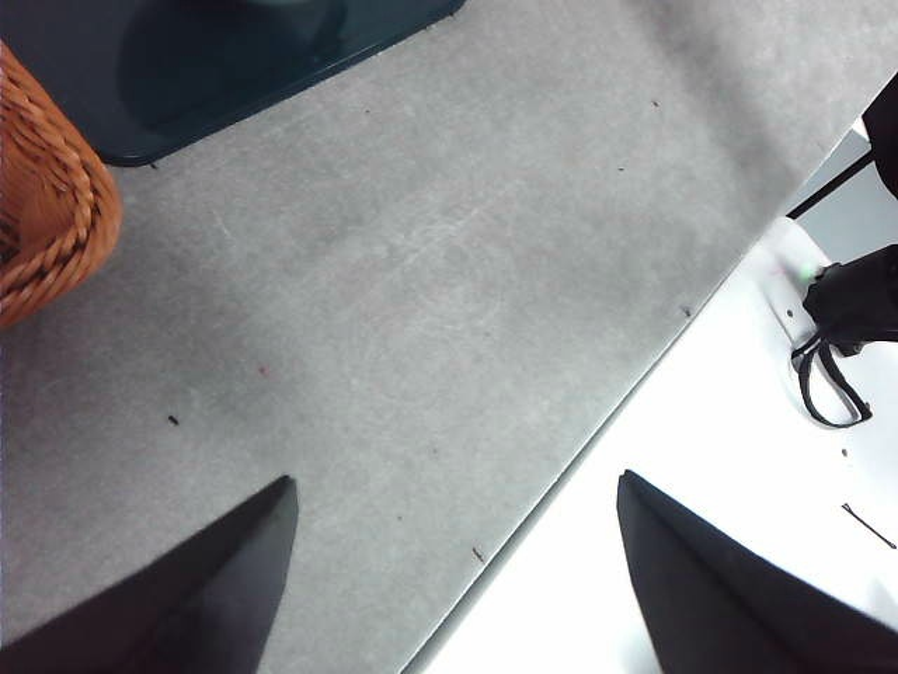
Question: How far forward is the wicker basket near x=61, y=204, measured from the fingertips along where the gripper points?
A) 131 mm B) 73 mm
Answer: A)

Question: Give the horizontal offset in the image from the fingertips to the wicker basket.
A) 147 mm to the right B) 147 mm to the left
Answer: B)

